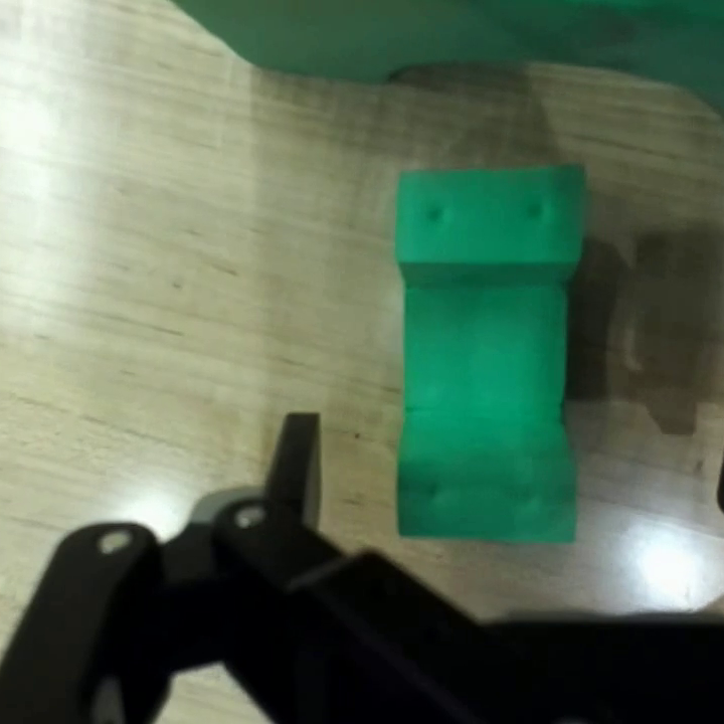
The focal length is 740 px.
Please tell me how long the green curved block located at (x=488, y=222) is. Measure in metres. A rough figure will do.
approximately 0.07 m

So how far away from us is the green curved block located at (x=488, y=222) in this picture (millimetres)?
approximately 147 mm

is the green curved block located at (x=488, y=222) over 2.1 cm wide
yes

